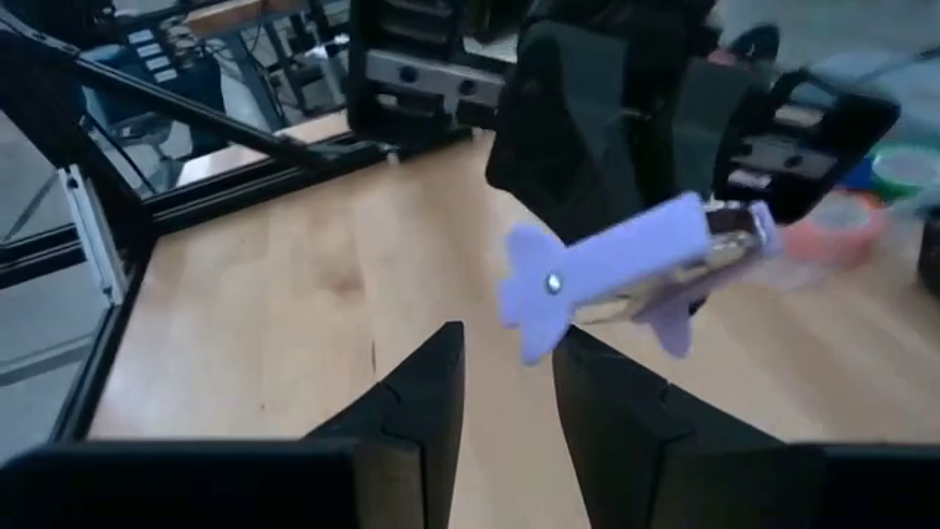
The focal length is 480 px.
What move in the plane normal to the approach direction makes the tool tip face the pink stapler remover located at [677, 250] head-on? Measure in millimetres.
right by 30, then up by 26
